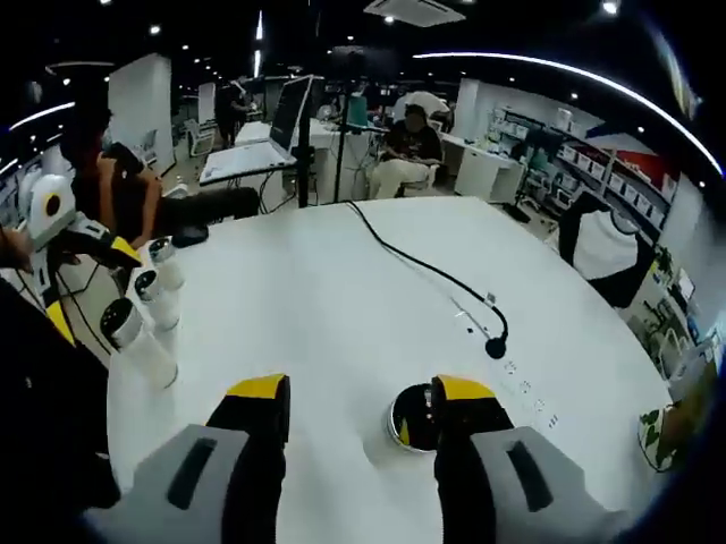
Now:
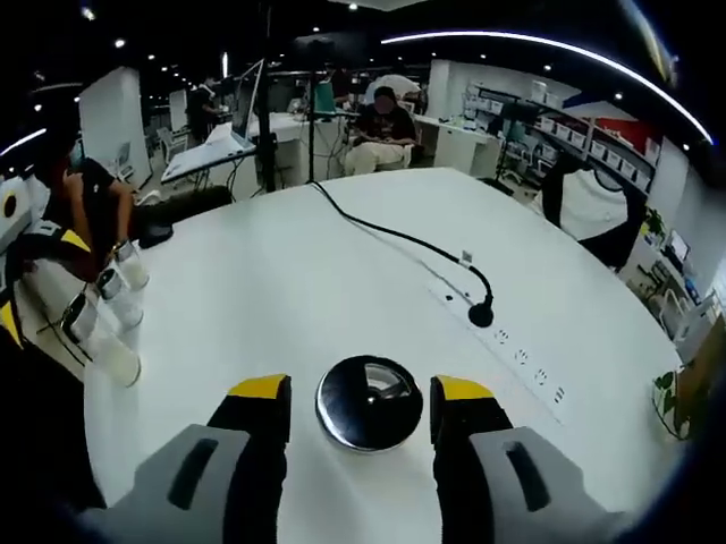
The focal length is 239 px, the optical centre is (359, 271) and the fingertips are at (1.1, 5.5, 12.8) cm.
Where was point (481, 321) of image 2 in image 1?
[495, 353]
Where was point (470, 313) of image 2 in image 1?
[486, 345]
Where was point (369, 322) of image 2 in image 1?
[400, 347]
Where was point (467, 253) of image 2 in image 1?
[492, 294]
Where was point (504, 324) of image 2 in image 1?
[513, 357]
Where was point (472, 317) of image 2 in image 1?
[488, 349]
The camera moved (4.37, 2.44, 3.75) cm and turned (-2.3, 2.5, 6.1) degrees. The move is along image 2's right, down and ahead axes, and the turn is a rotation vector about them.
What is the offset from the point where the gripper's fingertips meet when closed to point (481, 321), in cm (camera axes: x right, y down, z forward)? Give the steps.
Match in image 1: (495, 353)
Lens distortion: too large to triangulate
Depth ≈ 28.2 cm
Right of the camera ≈ 16.1 cm
Down from the camera ≈ 6.6 cm
Offset = (right, down, depth) - fingertips = (16.1, 6.6, 28.2) - (1.1, 5.5, 12.8) = (15.0, 1.1, 15.4) cm
Between the fingers? no
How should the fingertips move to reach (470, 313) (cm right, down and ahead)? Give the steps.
Match in image 1: (486, 345)
Lens distortion: too large to triangulate
Depth ≈ 29.8 cm
Right of the camera ≈ 15.1 cm
Down from the camera ≈ 5.7 cm
Offset = (right, down, depth) - fingertips = (15.1, 5.7, 29.8) - (1.1, 5.5, 12.8) = (14.0, 0.2, 17.0) cm
Between the fingers? no
